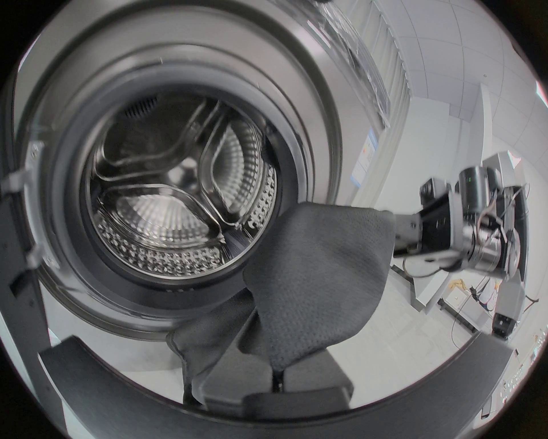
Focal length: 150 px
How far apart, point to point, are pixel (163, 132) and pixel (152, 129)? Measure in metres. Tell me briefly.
The distance is about 0.029m.
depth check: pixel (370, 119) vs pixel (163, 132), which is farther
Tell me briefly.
Pixel (163, 132) is the farther one.
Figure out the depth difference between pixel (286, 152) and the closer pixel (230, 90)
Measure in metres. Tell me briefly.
The gap is 0.072m.
